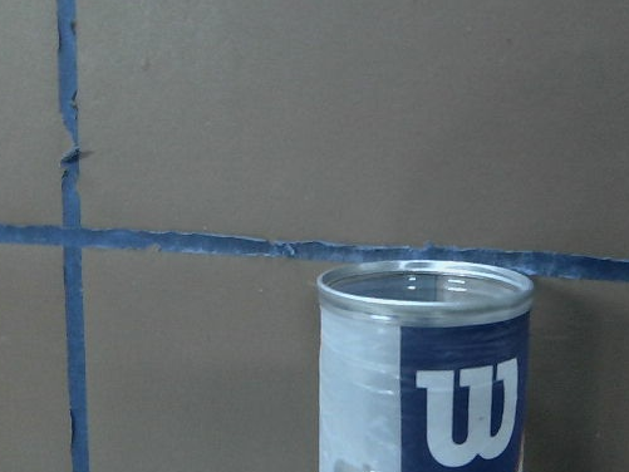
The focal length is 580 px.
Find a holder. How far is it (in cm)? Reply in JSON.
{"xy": [423, 398], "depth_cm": 17.6}
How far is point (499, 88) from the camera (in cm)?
23.3
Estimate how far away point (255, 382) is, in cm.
27.0
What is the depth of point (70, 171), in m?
0.280
